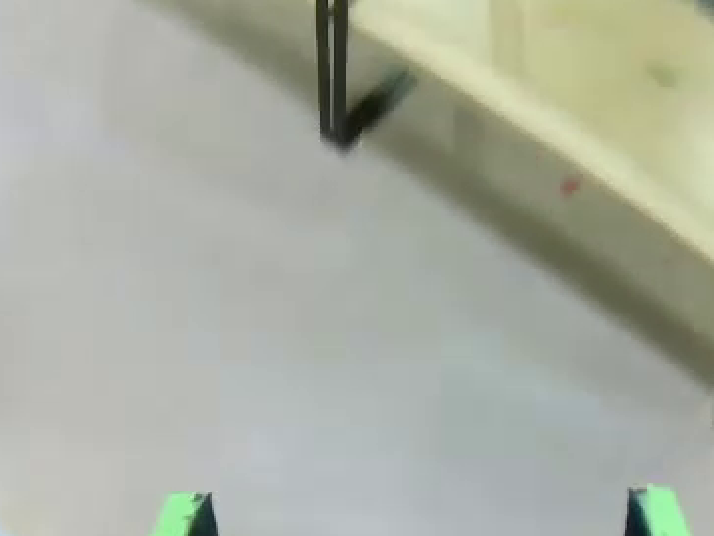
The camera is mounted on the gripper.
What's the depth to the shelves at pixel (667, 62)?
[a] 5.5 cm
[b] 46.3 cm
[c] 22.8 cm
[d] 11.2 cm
[b]
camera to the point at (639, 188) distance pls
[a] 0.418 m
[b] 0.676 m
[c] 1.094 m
[a]
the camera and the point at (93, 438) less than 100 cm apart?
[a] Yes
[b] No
[a]
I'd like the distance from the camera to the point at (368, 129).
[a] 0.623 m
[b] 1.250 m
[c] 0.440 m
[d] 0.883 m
[a]
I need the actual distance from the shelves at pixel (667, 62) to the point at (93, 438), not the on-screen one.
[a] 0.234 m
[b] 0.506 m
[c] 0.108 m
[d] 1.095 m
[b]
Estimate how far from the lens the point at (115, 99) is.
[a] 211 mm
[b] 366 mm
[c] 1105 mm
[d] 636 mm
[d]
